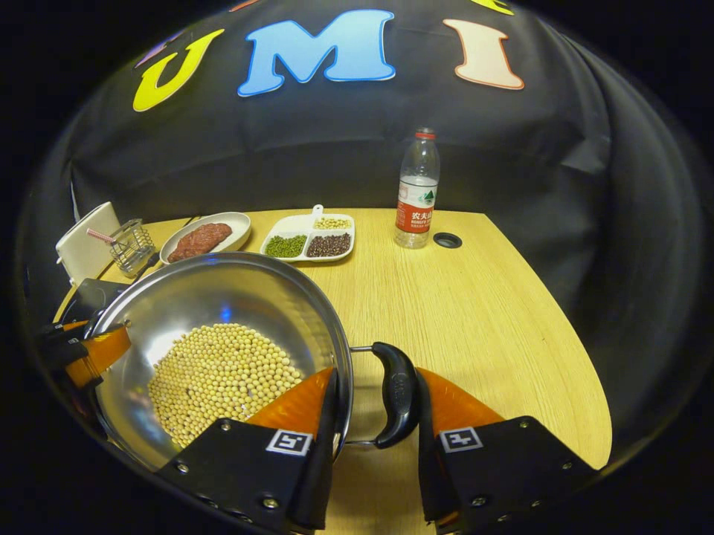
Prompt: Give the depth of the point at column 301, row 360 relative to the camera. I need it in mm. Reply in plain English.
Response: Estimated at 183 mm.

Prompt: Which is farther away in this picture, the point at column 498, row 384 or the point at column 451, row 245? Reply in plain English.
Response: My answer is the point at column 451, row 245.

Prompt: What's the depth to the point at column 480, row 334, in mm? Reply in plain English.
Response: 248 mm from the camera.

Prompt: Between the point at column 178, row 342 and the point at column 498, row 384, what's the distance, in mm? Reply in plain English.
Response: They're about 351 mm apart.

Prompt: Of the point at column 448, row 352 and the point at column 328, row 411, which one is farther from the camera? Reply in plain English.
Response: The point at column 448, row 352 lies farther out.

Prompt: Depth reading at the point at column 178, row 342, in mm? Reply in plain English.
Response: 198 mm or so.

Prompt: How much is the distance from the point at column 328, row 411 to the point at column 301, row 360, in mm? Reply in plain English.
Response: It's about 103 mm.

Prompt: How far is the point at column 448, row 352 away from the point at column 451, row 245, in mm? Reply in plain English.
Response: Close to 243 mm.

